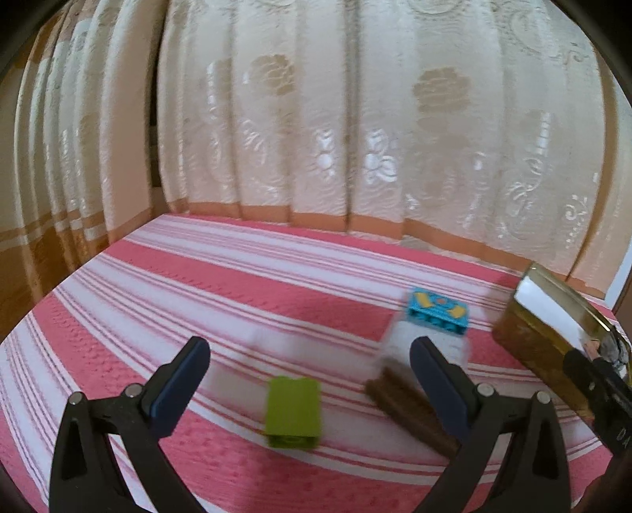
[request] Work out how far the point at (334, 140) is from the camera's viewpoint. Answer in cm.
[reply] It's roughly 30.7cm from the lens.
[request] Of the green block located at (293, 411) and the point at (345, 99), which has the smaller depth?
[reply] The green block located at (293, 411), it seems.
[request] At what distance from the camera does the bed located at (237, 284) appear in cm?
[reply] Close to 26.6cm.
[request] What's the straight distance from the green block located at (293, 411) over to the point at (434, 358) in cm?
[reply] Estimated: 8.2cm.
